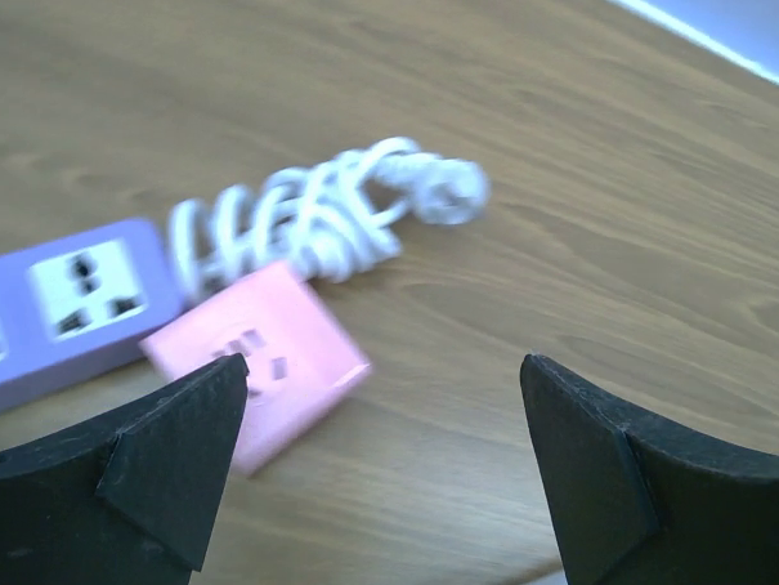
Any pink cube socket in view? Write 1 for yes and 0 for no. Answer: 1
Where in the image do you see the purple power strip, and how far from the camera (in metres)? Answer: (66, 298), 0.19 meters
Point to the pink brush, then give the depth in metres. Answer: I can't see the pink brush here.
